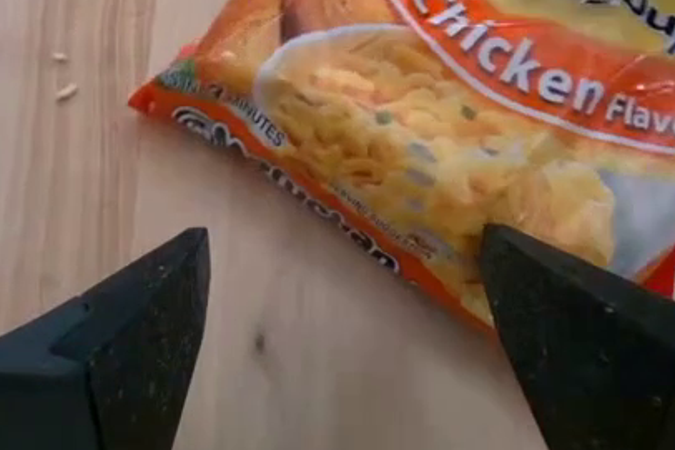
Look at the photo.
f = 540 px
(1) I'm teleoperating. How do I nudge the gripper in its own frame to get to the orange pack at column 484, row 117, in millimetres? No need to be exact. Format: JSON Positive means right and up and forward.
Solution: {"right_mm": 27, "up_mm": 26, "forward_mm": 10}
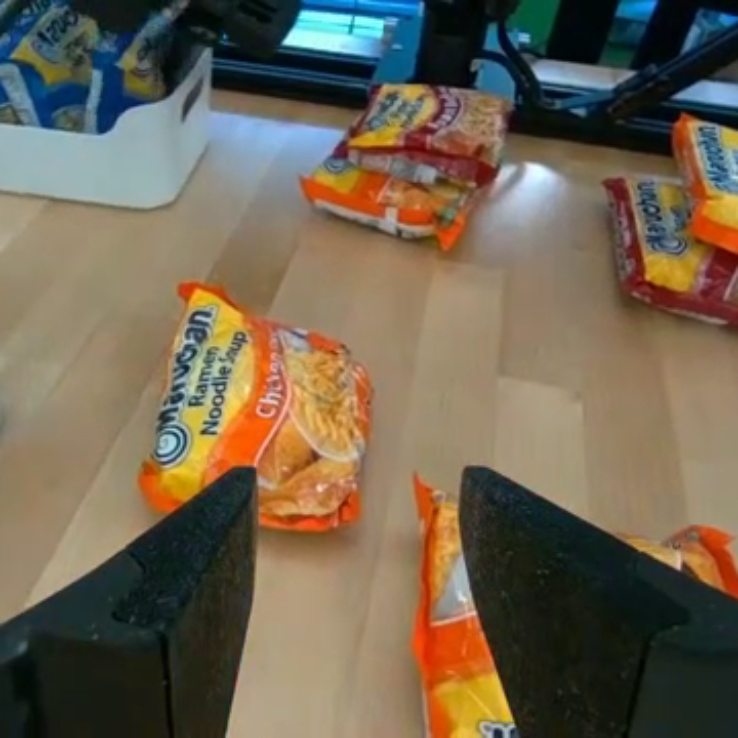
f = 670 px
(2) I'm teleoperating. How do I nudge the gripper in its own frame to get to the white tub at column 54, row 126, in millimetres? No need to be exact. Format: JSON Count right and up and forward as positive.
Solution: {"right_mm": -175, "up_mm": 61, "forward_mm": 380}
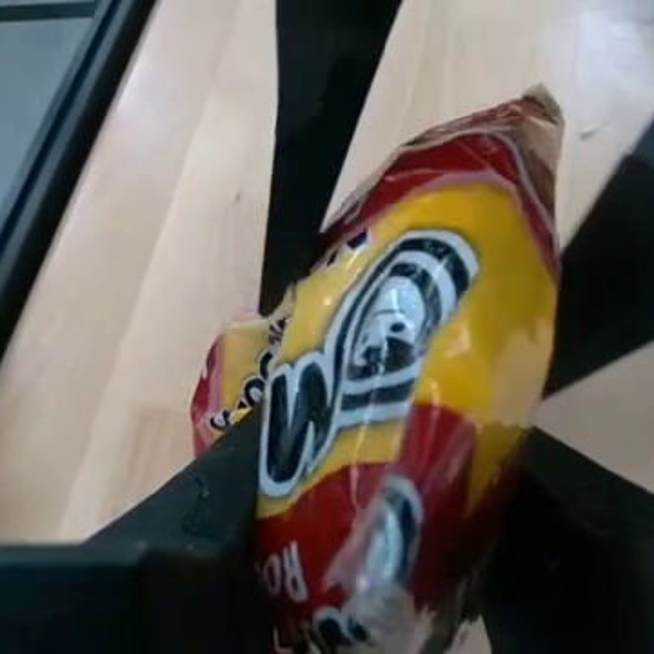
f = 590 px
(3) I'm teleoperating. How do I nudge the gripper in its own frame to get to the packet, in millimetres? No need to be exact. Format: JSON Count right and up and forward as positive.
Solution: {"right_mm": 2, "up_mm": 29, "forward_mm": -37}
